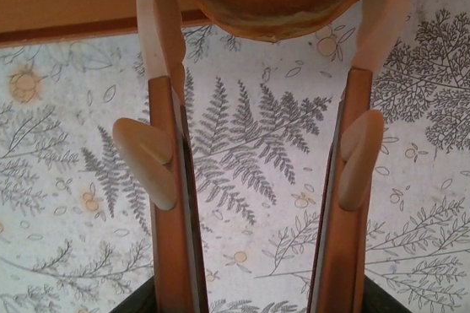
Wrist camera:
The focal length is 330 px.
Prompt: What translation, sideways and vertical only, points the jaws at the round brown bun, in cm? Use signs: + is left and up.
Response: [-0.6, 7.4]

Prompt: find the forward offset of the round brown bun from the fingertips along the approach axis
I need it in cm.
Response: 5.7

